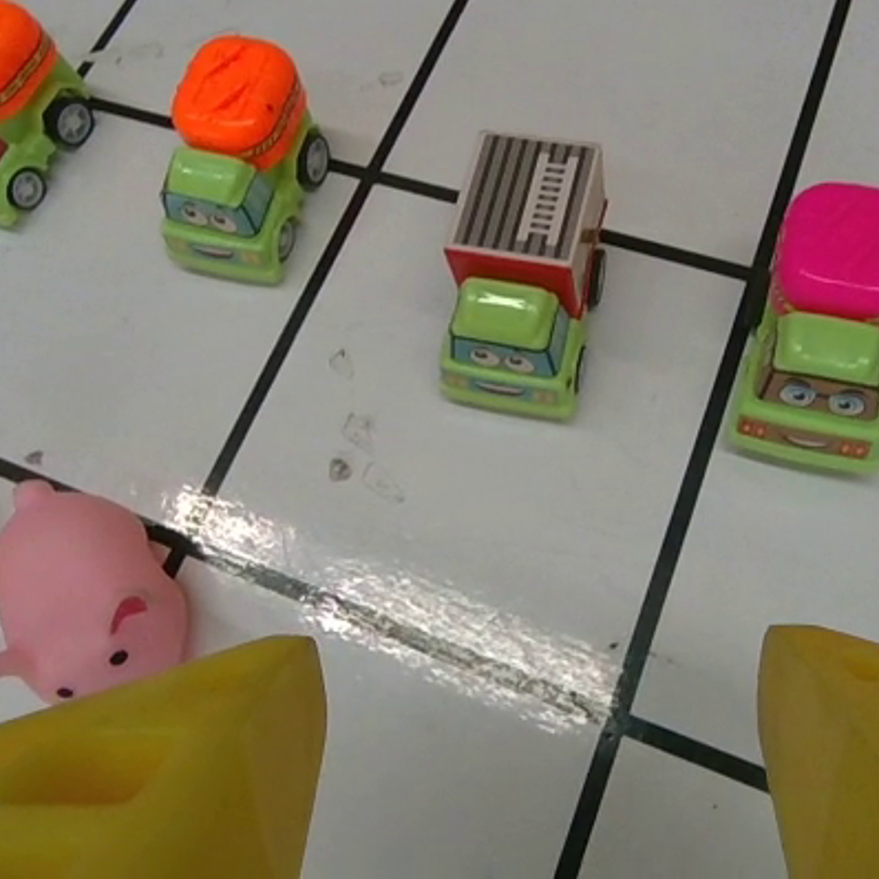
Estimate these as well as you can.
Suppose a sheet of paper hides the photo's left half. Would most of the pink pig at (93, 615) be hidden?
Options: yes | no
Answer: yes
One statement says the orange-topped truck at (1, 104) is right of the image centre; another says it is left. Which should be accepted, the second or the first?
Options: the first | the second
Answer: the second
